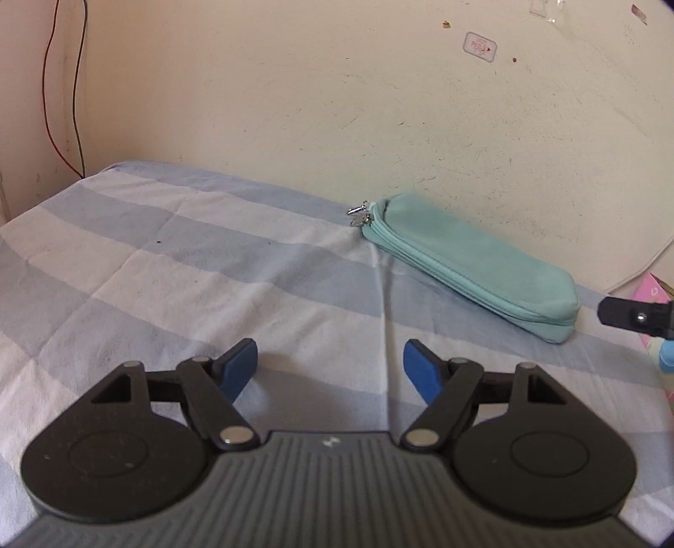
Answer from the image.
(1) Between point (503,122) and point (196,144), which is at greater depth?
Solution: point (196,144)
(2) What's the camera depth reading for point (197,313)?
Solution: approx. 7.0 inches
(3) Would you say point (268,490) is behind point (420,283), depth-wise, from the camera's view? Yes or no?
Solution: no
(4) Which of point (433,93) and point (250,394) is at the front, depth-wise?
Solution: point (250,394)
